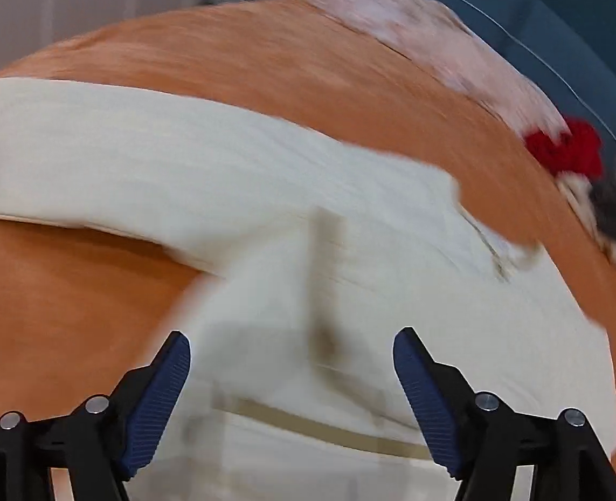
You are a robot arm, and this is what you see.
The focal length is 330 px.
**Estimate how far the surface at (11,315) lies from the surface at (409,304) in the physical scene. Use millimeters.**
293 mm

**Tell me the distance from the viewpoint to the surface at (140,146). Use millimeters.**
236 mm

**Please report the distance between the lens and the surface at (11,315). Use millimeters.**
145 mm

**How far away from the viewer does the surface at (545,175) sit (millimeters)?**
900 mm

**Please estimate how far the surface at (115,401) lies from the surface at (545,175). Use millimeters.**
1227 mm

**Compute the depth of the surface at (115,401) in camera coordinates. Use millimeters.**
68 mm

